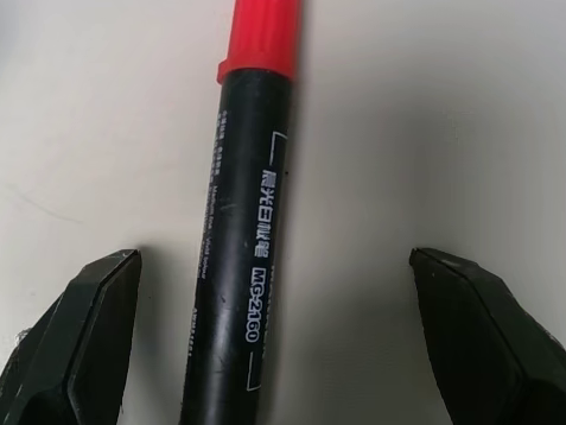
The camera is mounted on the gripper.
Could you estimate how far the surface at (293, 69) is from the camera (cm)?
About 12.4 cm.

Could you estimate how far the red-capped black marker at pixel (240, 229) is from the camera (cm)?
About 11.2 cm.

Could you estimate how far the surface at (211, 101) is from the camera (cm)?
About 13.0 cm.

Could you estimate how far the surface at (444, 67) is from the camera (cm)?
About 13.4 cm.

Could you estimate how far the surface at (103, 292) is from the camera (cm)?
About 9.3 cm.

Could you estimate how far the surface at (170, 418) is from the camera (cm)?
About 12.0 cm.

